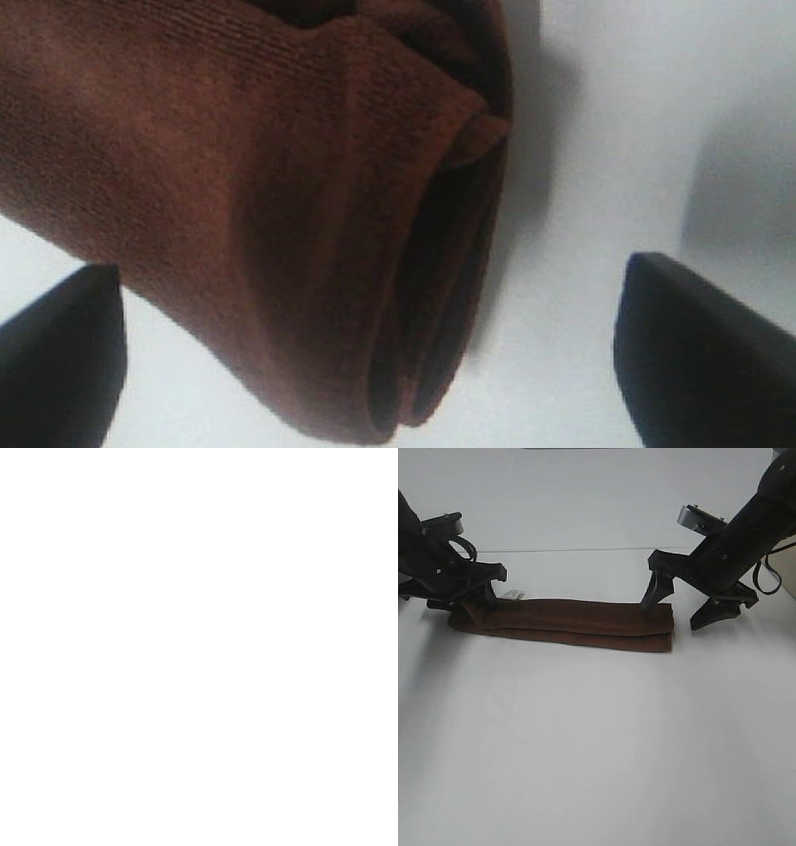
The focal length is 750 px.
(1) How would you describe where the towel @ (185, 117) is, relative to the fingers, on all three gripper axes? Answer in a sentence.
Solution: The TCP reaches the towel @ (185, 117) after a tool-frame translation of 3.6 cm to the left, 1.8 cm up and 4.3 cm forward.
